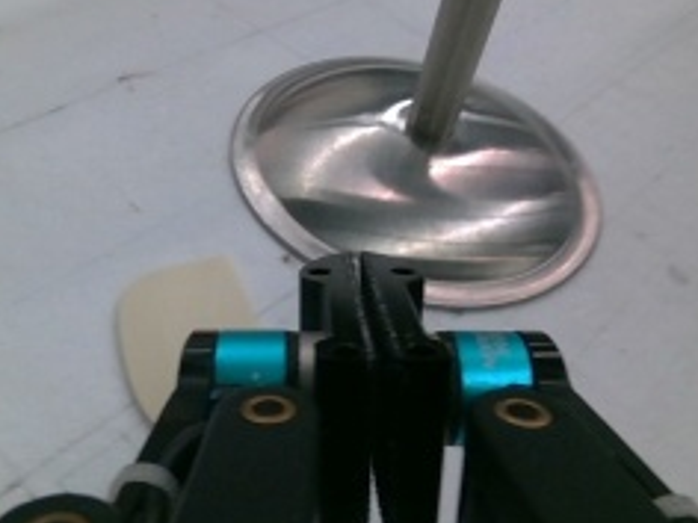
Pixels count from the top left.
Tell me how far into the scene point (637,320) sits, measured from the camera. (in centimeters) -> 23.0
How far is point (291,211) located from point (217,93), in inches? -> 3.2
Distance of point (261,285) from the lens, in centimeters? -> 20.8
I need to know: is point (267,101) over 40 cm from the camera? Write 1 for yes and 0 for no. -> 0
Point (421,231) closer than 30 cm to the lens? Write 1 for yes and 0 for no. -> 1
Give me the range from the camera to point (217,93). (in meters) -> 0.274
